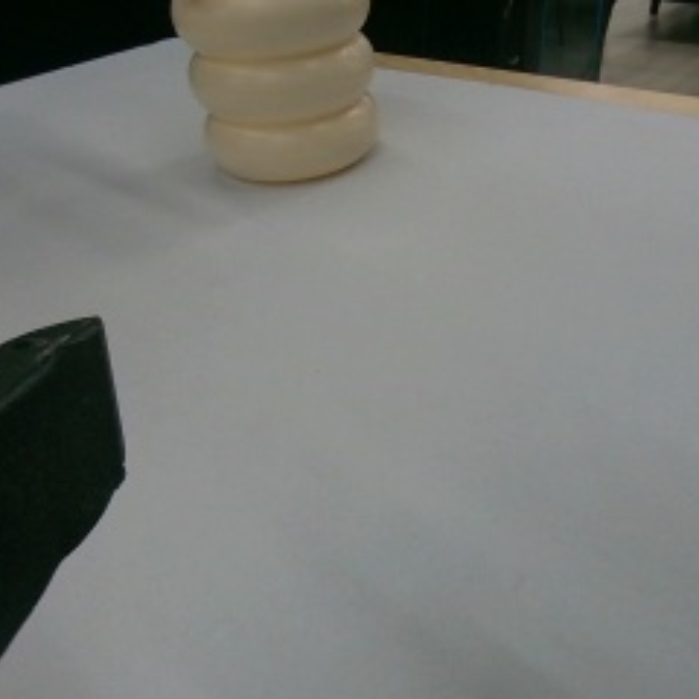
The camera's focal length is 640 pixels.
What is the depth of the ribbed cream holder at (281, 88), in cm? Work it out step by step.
Physical size ≈ 9.3 cm
Edges: (193, 91), (368, 91)
Size in pixels = 368 - 193 = 175 px
Distance from the camera = focal length · physical size / size in pixels = 640 · 9.3 / 175 = 34.0 cm
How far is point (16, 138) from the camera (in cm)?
45.6
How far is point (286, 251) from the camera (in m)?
0.293
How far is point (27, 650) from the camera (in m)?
0.151
